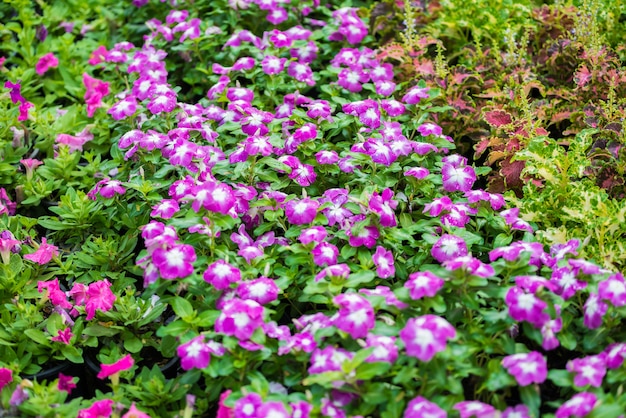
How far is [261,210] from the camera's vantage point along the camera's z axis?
2.63m

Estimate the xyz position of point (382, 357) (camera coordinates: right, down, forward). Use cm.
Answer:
(17, 36, 197)

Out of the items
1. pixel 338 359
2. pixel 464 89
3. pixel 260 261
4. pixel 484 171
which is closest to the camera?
pixel 338 359

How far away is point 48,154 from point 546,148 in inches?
79.9

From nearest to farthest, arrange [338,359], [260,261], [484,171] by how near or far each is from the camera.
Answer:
[338,359] < [260,261] < [484,171]

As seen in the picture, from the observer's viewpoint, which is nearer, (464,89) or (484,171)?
(484,171)

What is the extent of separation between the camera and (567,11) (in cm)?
370

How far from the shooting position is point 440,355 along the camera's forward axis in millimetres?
1954

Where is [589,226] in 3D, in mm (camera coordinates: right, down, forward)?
(829, 52, 2424)

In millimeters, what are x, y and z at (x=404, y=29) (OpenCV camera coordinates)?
(429, -842, 3791)

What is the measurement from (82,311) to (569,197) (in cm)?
159

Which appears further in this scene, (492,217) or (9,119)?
(9,119)

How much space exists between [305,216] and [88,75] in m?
1.78

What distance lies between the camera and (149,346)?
2.52 m

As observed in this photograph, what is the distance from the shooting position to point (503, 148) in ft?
9.85

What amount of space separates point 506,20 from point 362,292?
1958 mm

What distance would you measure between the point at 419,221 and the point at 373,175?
0.23 metres

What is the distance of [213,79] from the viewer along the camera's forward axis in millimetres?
3461

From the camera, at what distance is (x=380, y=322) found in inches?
83.0

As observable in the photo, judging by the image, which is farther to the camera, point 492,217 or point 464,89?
point 464,89

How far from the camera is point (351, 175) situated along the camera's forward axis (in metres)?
2.82

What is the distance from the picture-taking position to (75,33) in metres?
4.36

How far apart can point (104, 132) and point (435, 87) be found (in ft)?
4.53
